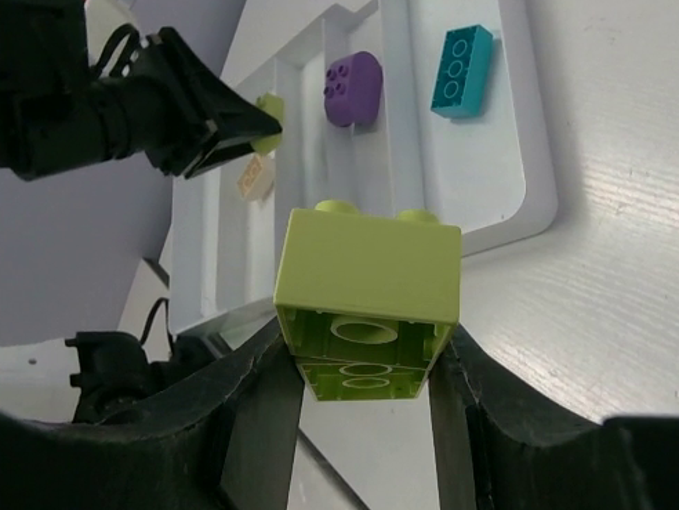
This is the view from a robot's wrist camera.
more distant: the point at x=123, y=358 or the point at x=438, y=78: The point at x=123, y=358
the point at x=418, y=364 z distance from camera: 12.1 centimeters
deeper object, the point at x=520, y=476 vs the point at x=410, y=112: The point at x=410, y=112
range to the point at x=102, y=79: 39.8 centimeters
